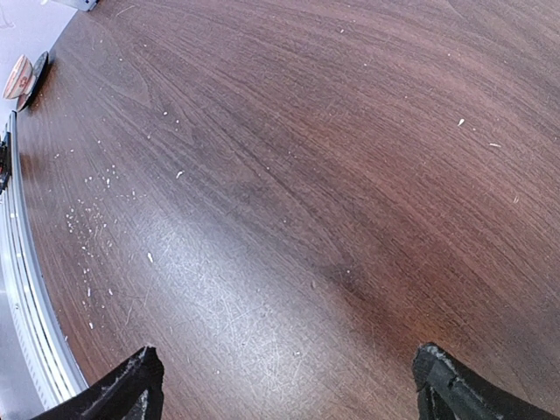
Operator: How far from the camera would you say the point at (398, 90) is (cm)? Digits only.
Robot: 16.1
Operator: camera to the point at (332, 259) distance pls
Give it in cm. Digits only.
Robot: 15.9
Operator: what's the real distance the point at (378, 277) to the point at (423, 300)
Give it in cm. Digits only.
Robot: 2.7
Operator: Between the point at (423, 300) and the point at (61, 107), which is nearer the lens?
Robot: point at (423, 300)
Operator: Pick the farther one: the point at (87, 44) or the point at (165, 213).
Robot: point at (87, 44)
